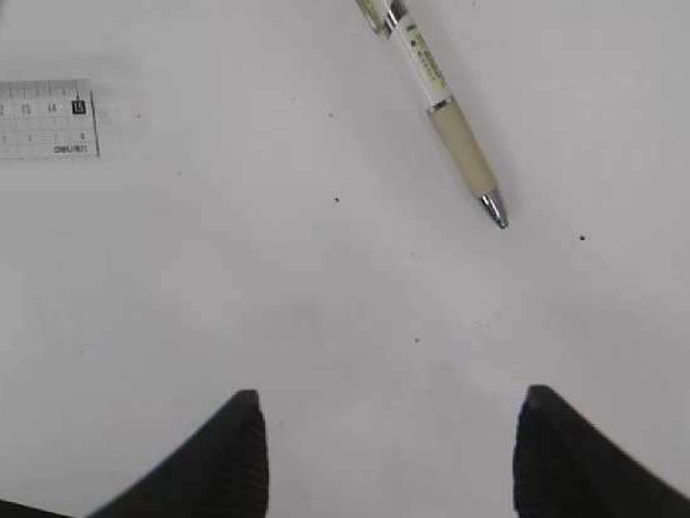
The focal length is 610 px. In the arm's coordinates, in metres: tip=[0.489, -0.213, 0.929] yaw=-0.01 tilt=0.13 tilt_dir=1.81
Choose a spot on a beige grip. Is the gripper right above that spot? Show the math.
Beige grip: pixel (454, 128)
Going straight down, the gripper lands at: (392, 242)
Offset right in the picture ≈ 0.023 m
Offset up in the picture ≈ 0.046 m
Picture right, in the arm's axes = (cos(yaw), sin(yaw)) = (cos(-0.01), sin(-0.01)) = (1.000, -0.010)
Picture up, in the arm's axes = (-sin(yaw), cos(yaw)) = (0.010, 1.000)
Move = offset right × picture right + offset up × picture up = 0.023 × (1.000, -0.010) + 0.046 × (0.010, 1.000) = (0.023, 0.046) m
Target = tip + move = (0.489, -0.213) + (0.023, 0.046) = (0.512, -0.167) m
Distance to move = √(0.023² + 0.046²) = 0.051 m
Lined up (within 0.02 m)? 0.051 ≥ 0.02, so no
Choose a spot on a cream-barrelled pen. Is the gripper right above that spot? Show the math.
Cream-barrelled pen: pixel (389, 18)
Going straight down, the gripper lands at: (392, 242)
Offset right in the picture ≈ -0.002 m
Offset up in the picture ≈ 0.085 m
Picture right, in the arm's axes = (cos(yaw), sin(yaw)) = (cos(-0.01), sin(-0.01)) = (1.000, -0.010)
Picture up, in the arm's axes = (-sin(yaw), cos(yaw)) = (0.010, 1.000)
Move = offset right × picture right + offset up × picture up = -0.002 × (1.000, -0.010) + 0.085 × (0.010, 1.000) = (-0.001, 0.085) m
Target = tip + move = (0.489, -0.213) + (-0.001, 0.085) = (0.488, -0.128) m
Distance to move = √((-0.001)² + 0.085²) = 0.085 m
Lined up (within 0.02 m)? 0.085 ≥ 0.02, so no
